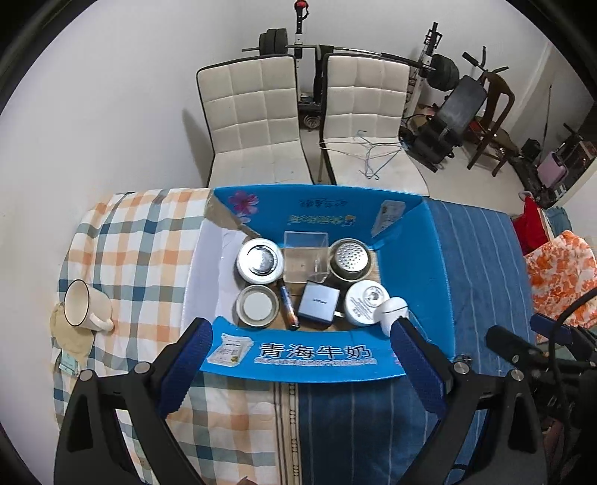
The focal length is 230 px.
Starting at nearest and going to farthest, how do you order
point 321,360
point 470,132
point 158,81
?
point 321,360, point 158,81, point 470,132

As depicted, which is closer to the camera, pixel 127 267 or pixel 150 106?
pixel 127 267

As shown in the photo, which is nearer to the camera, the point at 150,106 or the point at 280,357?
the point at 280,357

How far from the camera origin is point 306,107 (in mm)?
1474

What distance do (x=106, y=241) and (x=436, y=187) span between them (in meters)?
1.796

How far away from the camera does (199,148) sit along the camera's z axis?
1025mm

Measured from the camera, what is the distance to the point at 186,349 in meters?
0.082

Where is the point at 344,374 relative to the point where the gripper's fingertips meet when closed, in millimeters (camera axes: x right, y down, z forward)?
(48, 96, 90)

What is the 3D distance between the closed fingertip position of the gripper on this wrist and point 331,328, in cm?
22.3

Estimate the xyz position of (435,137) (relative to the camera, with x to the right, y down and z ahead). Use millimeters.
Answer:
(972, -830, 1268)

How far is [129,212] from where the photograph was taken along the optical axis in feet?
1.337

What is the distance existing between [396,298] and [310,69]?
1916 mm

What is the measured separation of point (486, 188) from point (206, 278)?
215.8cm

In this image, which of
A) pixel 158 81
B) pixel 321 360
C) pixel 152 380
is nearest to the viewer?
pixel 152 380

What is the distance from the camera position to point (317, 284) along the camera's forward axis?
13.30 inches

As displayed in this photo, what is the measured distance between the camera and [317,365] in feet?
0.785

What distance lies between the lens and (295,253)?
15.06 inches

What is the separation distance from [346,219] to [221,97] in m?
0.768

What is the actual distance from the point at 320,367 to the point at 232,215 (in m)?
0.251

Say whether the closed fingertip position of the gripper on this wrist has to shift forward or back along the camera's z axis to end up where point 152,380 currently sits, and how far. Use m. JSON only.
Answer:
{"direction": "back", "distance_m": 0.070}

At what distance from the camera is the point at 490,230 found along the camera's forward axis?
1.364 feet

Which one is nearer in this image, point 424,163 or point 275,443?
point 275,443

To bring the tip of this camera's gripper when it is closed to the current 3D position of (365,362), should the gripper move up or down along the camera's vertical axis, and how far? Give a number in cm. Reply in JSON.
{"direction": "down", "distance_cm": 9.4}

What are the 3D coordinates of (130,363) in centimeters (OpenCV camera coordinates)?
(-30.7, 19.8, 29.5)

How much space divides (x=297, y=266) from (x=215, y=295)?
13.9 centimetres

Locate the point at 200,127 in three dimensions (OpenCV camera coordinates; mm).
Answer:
(-519, -662, 990)

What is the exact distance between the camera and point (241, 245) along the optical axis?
36.1 cm
